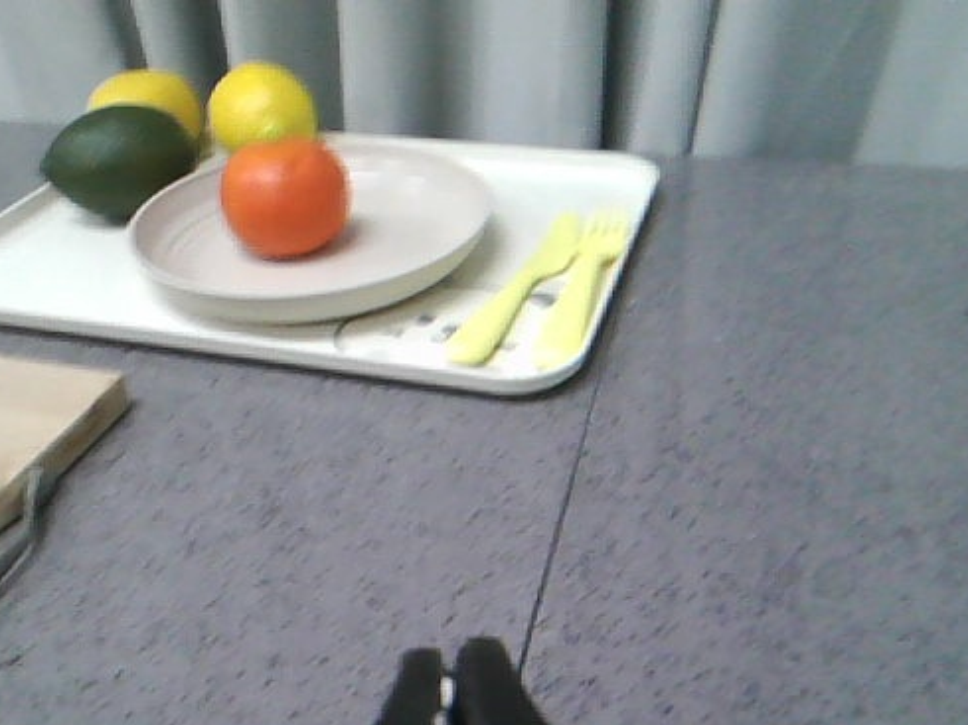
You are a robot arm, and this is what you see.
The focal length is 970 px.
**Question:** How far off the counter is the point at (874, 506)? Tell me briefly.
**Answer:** Relative to the counter, the height of the point at (874, 506) is 0.000 metres.

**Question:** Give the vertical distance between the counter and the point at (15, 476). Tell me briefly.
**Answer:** Relative to the counter, the height of the point at (15, 476) is 0.016 metres.

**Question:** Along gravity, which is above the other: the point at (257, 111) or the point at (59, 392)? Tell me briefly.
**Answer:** Of the point at (257, 111) and the point at (59, 392), the point at (257, 111) is higher.

